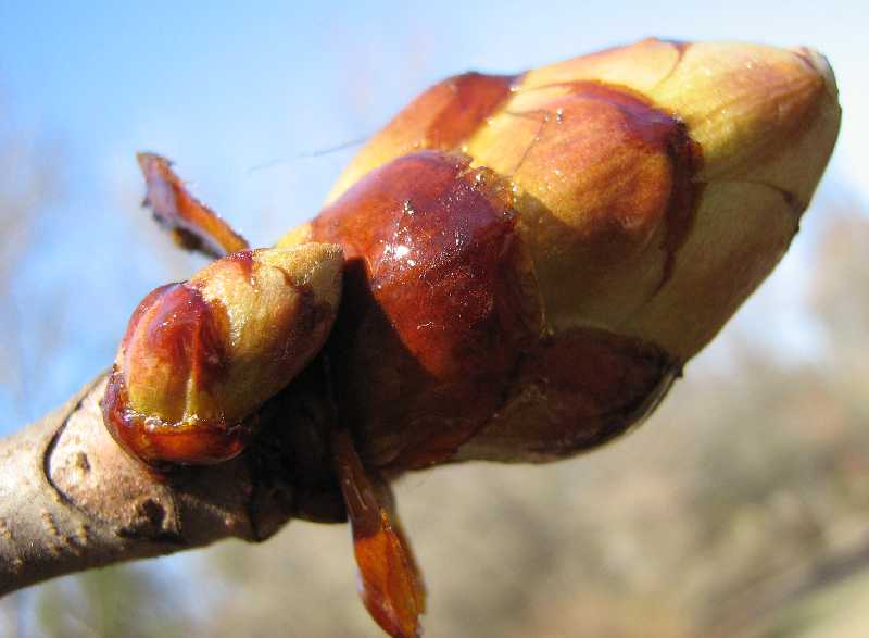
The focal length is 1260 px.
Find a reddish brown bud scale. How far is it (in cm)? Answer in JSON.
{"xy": [427, 303], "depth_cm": 4.4}
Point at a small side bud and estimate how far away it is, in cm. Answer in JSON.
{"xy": [219, 352], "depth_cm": 4.2}
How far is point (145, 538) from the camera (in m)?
0.05
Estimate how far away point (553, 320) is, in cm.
4.5
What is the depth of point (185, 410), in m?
0.04
